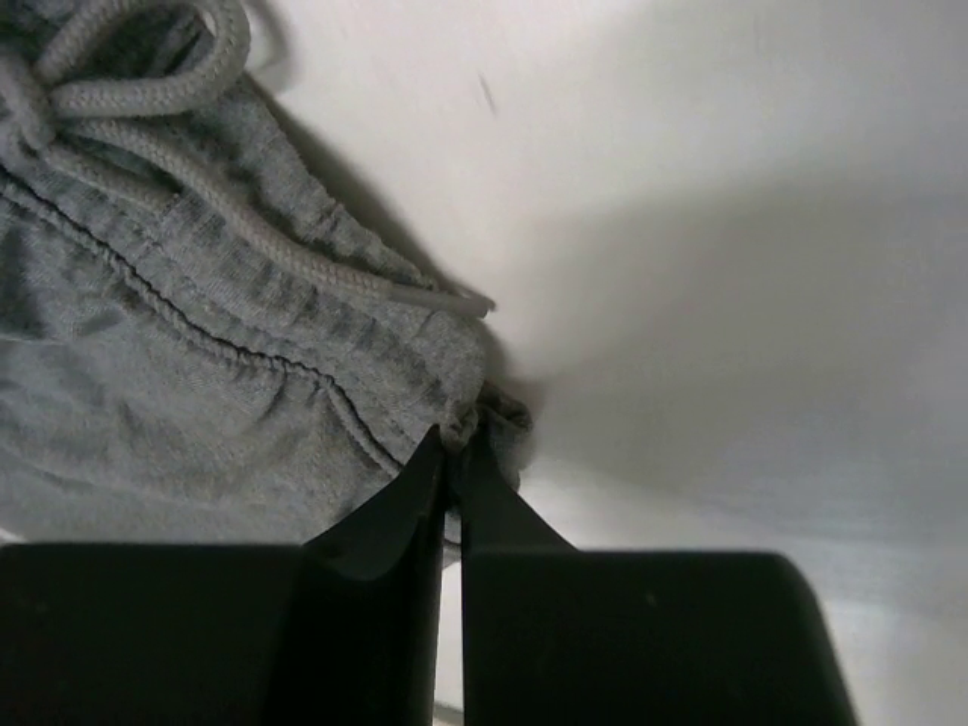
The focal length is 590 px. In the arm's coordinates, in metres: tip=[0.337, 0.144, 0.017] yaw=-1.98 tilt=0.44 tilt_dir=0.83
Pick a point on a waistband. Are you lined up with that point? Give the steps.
Waistband: pixel (492, 415)
Spot straight below the gripper: (472, 417)
Error right in the picture ~ 0.009 m
Error up in the picture ~ 0.012 m
Picture right, in the arm's axes = (cos(yaw), sin(yaw)) = (cos(-1.98), sin(-1.98)) = (-0.398, -0.917)
Picture up, in the arm's axes = (-sin(yaw), cos(yaw)) = (0.917, -0.398)
Move = error right * picture right + error up * picture up = 0.009 * (-0.398, -0.917) + 0.012 * (0.917, -0.398) = (0.007, -0.013) m
Goal = tip + move = (0.337, 0.144) + (0.007, -0.013) = (0.344, 0.131) m
Distance to move = sqrt(0.007**2 + (-0.013)**2) = 0.015 m
Lined up (within 0.02 m)? 0.015 < 0.02, so yes
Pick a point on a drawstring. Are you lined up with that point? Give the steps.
Drawstring: pixel (135, 99)
Spot straight below the gripper: (472, 417)
Error right in the picture ~ -0.060 m
Error up in the picture ~ 0.076 m
Picture right, in the arm's axes = (cos(yaw), sin(yaw)) = (cos(-1.98), sin(-1.98)) = (-0.398, -0.917)
Picture up, in the arm's axes = (-sin(yaw), cos(yaw)) = (0.917, -0.398)
Move = error right * picture right + error up * picture up = -0.060 * (-0.398, -0.917) + 0.076 * (0.917, -0.398) = (0.094, 0.025) m
Goal = tip + move = (0.337, 0.144) + (0.094, 0.025) = (0.431, 0.169) m
Distance to move = sqrt(0.094**2 + 0.025**2) = 0.097 m
Lined up (within 0.02 m)? 0.097 >= 0.02, so no
